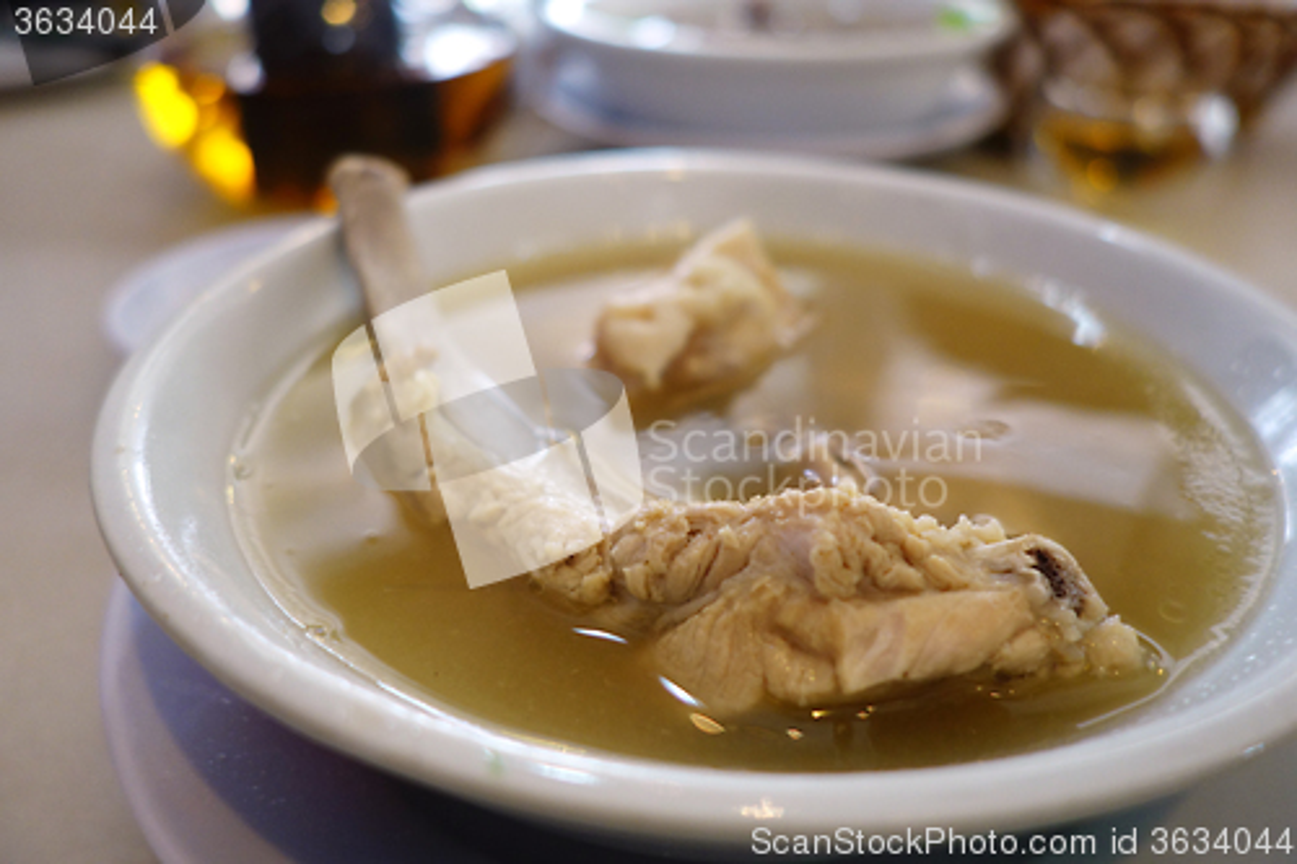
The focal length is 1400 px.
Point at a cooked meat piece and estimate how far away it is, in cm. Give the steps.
Position in the image: (839, 600)
Edges: (533, 574), (1134, 636)
Span in the image = √((1134 − 533)² + (636 − 574)²) = 604 px
Actual span ≈ 9.0 cm
Distance from the camera = focal length × actual span / span in the image = 1400 × 9.0 / 604 = 20.9 cm
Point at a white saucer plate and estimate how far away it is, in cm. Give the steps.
Position in the image: (862, 141)
Edges: (556, 125), (1002, 115)
Span in the image = √((1002 − 556)² + (125 − 115)²) = 446 px
Actual span ≈ 13.2 cm
Distance from the camera = focal length × actual span / span in the image = 1400 × 13.2 / 446 = 41.4 cm
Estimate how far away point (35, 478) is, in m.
0.28
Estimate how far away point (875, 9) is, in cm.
46.3
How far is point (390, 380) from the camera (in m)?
0.26
